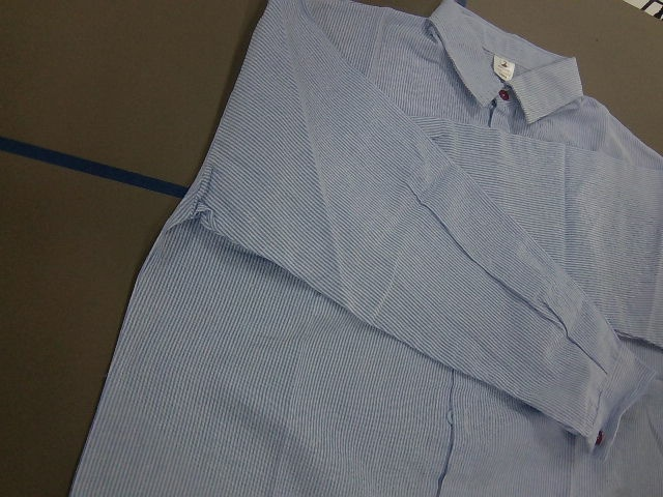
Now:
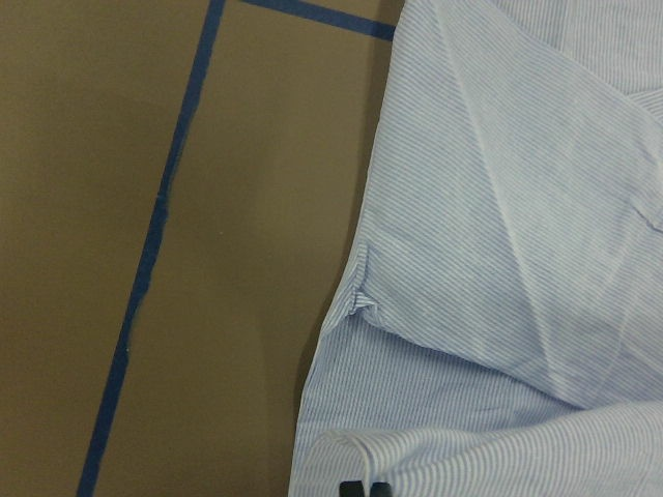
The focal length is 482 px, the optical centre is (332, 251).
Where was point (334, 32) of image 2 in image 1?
[42, 165]
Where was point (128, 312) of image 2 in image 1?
out of view
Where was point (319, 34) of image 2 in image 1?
[28, 166]
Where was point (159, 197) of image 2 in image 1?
out of view
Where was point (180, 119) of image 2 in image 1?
out of view
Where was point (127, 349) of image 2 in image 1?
out of view
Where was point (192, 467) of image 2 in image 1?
out of view
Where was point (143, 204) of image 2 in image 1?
out of view
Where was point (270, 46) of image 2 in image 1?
out of view
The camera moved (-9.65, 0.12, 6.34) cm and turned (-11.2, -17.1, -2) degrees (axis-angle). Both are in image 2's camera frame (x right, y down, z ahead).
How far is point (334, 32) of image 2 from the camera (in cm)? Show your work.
In image 1: (42, 165)
Lens distortion: small
With the camera's turn undone = (42, 165) rotated by (11.2, 17.1, 2) degrees = (207, 72)
Parallax in x = 207 - 334 = -127 px
Pixels from centre = 207 - 332 = -125 px
Depth = (focal length * move right - pixels from centre * move ahead) / parallax = (482 * (-9.65) - (-125) * 6.34) / (-127) = (-4651.3 - (-792.5)) / (-127) = -3858.8 / (-127) = 30.4 cm
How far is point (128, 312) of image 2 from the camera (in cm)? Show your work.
In image 1: out of view, so can't triangulate
Depth ≈ 29.7 cm
